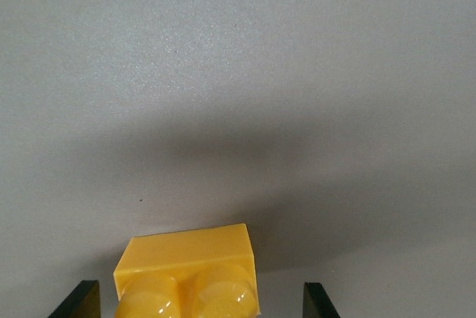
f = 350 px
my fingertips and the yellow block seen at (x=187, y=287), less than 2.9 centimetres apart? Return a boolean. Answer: true
